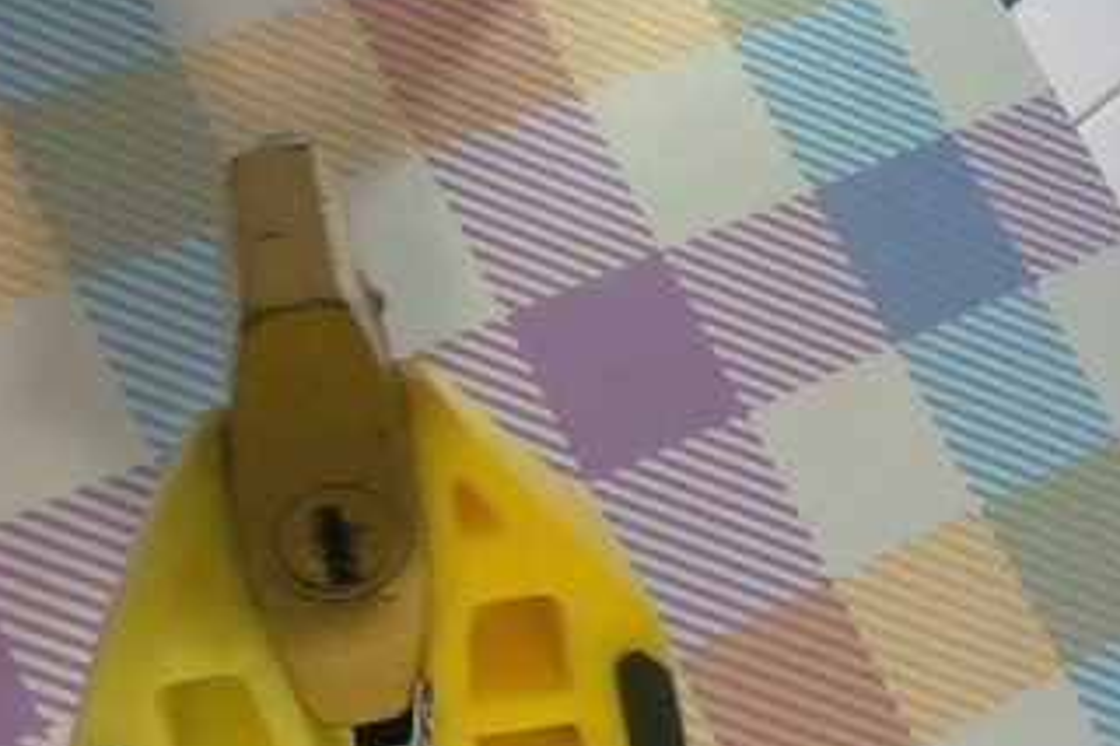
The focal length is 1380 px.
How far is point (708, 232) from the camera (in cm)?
66.4
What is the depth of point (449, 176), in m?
0.645
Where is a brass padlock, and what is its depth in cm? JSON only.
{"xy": [327, 457], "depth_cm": 12.5}
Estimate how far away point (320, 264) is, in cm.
12.2
